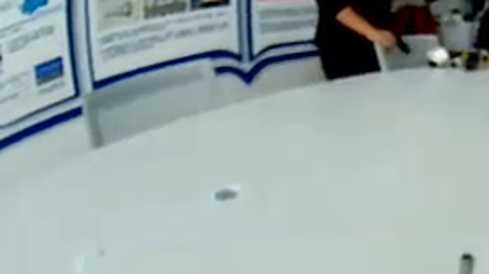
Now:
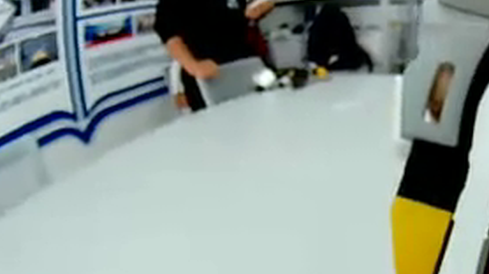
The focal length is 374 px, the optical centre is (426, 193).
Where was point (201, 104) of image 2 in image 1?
[374, 68]
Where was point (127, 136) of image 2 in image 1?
[291, 83]
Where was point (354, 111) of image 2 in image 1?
out of view
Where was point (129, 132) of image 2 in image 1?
[292, 81]
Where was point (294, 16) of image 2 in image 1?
[464, 4]
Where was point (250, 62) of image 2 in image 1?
[427, 38]
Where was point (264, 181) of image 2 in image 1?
[446, 139]
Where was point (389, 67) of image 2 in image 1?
out of view
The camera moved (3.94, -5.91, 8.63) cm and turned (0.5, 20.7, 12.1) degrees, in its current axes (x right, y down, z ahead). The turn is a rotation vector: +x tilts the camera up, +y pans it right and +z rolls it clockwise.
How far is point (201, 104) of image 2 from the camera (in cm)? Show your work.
In image 1: (374, 68)
Lens distortion: too large to triangulate
Depth by eye ≈ 127.9 cm
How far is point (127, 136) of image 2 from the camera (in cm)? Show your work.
In image 1: (291, 83)
Lens distortion: too large to triangulate
Depth by eye ≈ 177.9 cm
